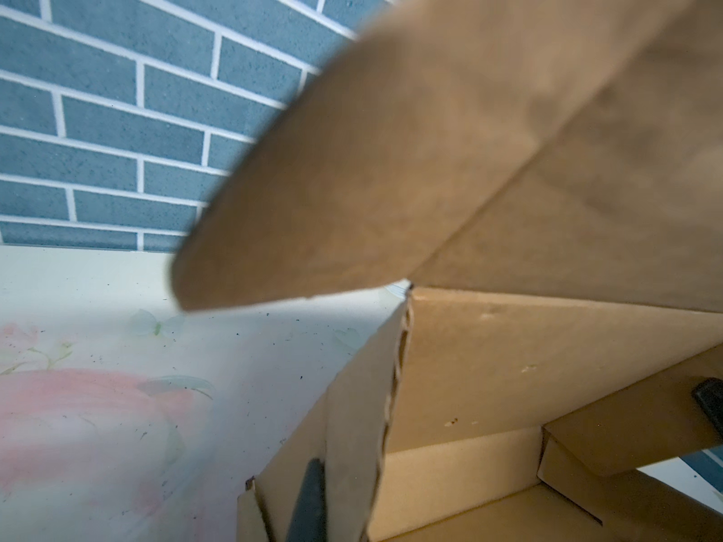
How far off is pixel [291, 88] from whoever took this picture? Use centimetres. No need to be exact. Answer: 35 cm
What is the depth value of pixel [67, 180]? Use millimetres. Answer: 280 mm
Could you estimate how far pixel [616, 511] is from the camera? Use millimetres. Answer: 265 mm
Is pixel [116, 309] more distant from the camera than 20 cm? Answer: yes
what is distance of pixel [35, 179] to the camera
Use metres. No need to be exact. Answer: 0.27 m
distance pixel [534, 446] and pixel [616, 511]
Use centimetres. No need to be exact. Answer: 6 cm
